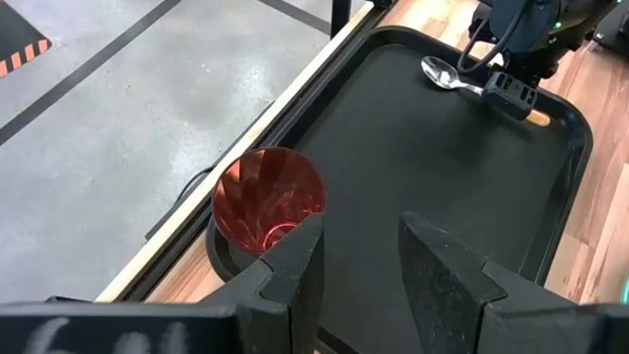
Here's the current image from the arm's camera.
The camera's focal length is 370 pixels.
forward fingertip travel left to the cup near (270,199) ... 22.1 centimeters.
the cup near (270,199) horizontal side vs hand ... Left.
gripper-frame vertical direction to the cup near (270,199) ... Down.
